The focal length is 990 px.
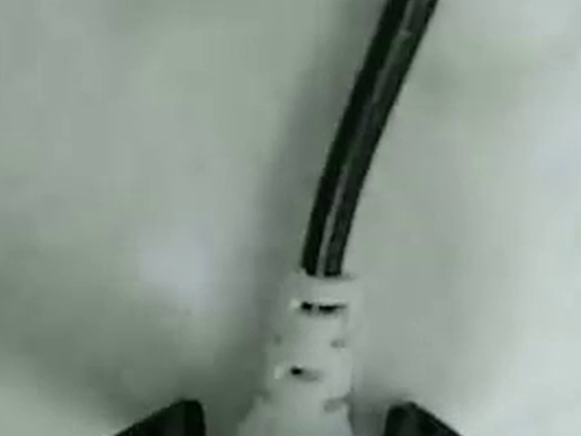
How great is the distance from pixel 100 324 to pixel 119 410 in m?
0.012

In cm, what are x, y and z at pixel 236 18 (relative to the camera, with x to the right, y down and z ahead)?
(-0.6, -2.2, 11.3)

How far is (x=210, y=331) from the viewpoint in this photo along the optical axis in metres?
0.124

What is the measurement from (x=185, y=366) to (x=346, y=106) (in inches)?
1.51

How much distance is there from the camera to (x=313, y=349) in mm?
116

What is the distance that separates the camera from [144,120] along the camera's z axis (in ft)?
0.380

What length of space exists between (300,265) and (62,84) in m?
0.034

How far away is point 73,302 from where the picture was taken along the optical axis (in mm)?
122

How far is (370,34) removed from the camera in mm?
114

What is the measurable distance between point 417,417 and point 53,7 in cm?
6.4

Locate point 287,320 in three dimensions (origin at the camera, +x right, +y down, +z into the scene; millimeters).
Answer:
(0, 12, 117)

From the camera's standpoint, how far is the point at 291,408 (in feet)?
0.380

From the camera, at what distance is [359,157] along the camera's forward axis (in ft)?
0.372

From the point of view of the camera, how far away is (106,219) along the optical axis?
119 mm

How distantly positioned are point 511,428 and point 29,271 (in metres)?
0.065

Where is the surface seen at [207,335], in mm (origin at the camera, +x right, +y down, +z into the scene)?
(-10, 15, 124)

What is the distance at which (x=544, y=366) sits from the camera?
126 millimetres
